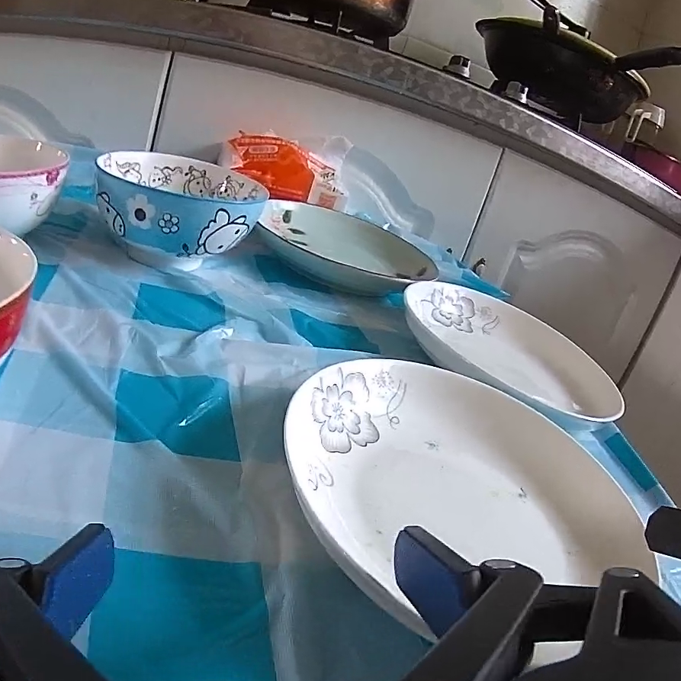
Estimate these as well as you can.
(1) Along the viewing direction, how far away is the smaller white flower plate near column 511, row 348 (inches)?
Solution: 16.8
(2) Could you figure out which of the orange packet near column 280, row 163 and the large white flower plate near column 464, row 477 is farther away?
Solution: orange packet
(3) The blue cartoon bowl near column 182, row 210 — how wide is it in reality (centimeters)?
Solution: 10.2
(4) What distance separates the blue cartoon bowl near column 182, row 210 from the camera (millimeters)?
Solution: 319
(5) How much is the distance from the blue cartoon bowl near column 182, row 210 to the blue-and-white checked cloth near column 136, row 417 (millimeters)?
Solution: 146
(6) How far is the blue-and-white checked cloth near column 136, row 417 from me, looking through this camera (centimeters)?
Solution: 23.3
